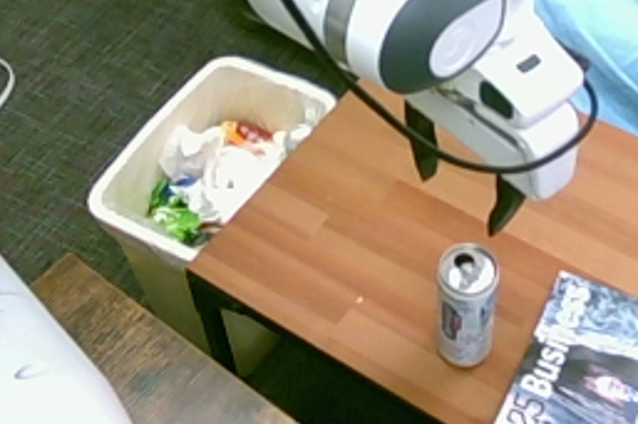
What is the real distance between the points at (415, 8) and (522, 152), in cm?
19.2
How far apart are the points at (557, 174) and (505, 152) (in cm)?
4.3
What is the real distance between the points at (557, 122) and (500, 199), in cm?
11.7
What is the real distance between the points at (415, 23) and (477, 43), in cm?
6.0
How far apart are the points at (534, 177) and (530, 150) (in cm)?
2.8
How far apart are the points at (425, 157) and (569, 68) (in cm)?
20.3
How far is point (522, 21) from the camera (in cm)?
69.2
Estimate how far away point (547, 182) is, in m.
0.72
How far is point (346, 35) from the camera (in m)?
0.60
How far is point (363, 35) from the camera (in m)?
0.59
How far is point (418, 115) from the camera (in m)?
0.84
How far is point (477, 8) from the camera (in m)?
0.60
